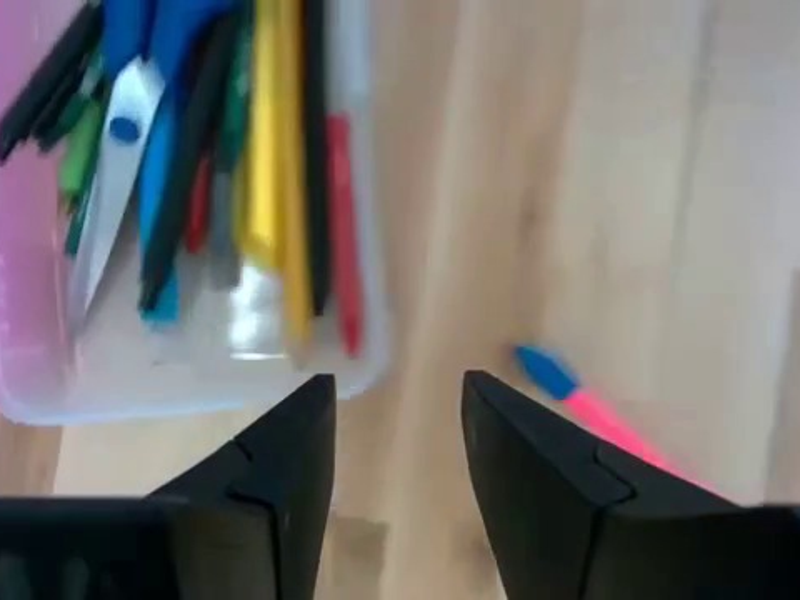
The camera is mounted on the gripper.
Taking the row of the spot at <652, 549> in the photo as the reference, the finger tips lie above it.
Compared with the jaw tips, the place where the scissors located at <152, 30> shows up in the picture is higher.
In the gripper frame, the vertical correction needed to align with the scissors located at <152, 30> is 8 cm up.
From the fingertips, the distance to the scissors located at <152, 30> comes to 15 cm.
